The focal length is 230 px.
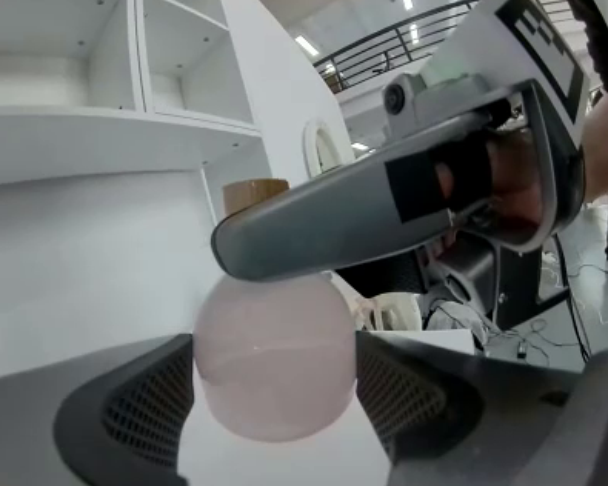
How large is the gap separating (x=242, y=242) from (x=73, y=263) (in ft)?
1.668

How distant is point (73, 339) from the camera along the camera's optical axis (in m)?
0.315

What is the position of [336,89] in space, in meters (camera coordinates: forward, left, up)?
(3.922, -0.681, 2.867)

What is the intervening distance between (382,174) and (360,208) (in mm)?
12

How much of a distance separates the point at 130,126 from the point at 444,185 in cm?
39.5

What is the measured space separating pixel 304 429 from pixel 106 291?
52.2 centimetres

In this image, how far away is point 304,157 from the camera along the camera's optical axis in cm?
127.0

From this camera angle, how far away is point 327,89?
1.985 meters

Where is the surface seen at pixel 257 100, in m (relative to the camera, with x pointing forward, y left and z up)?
(0.964, 0.202, 0.667)

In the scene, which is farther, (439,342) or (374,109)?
(374,109)

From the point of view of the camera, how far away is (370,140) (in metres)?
5.942

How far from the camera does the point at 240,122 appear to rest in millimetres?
456

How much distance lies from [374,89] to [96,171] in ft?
13.361

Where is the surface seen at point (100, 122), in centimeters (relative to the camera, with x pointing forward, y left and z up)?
(22.3, 27.3, 16.5)

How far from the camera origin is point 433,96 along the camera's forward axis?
0.299 ft

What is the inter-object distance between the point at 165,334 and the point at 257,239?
575mm

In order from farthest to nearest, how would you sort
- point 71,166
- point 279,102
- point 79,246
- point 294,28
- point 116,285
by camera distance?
point 294,28 > point 279,102 > point 116,285 > point 79,246 > point 71,166

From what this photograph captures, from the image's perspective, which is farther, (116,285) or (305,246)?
(116,285)

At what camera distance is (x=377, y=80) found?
3208mm

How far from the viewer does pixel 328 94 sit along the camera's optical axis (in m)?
1.979

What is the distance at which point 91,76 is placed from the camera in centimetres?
32.8

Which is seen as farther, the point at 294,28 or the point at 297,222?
the point at 294,28

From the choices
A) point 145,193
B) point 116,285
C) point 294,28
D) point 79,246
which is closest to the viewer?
point 79,246
